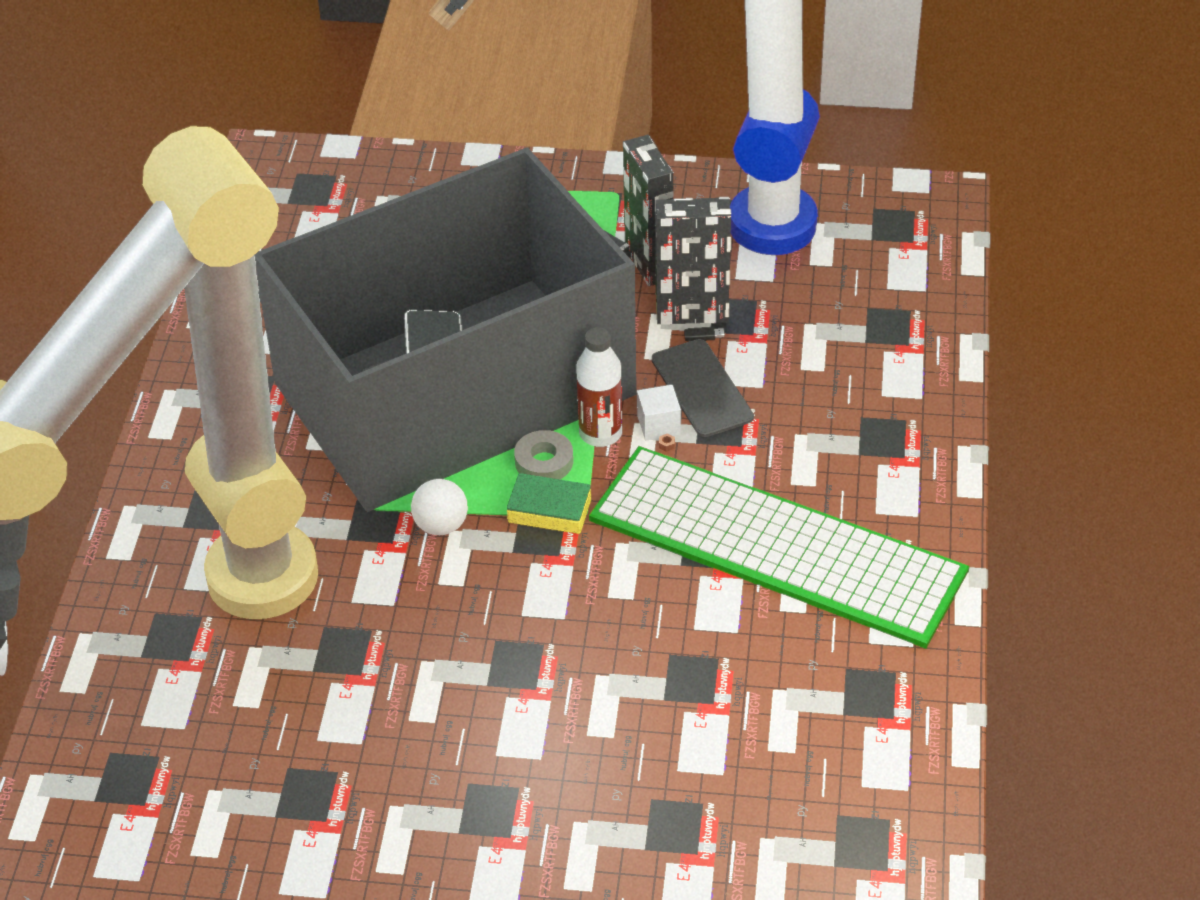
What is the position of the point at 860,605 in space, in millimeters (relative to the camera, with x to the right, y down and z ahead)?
(299, 178, 2698)

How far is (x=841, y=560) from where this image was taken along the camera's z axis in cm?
274.6

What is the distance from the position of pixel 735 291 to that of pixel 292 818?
0.971m

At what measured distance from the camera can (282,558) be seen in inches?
106.74

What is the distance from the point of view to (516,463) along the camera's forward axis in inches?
112.89

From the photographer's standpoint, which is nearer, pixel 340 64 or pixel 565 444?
pixel 565 444

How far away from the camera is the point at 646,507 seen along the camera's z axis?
2.810m

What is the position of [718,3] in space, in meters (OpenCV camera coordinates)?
(0.256, -0.965, 5.086)

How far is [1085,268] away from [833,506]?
1.814m

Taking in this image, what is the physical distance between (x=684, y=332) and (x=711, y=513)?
32.1 centimetres

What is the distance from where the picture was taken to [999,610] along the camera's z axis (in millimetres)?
3897

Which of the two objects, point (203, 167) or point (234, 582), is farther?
point (234, 582)

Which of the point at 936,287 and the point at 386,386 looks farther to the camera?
the point at 936,287

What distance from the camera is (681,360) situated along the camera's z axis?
2995 millimetres

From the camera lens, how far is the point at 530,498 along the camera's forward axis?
2806 millimetres

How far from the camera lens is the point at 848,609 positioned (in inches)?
106.23

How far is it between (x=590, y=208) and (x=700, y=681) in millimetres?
827
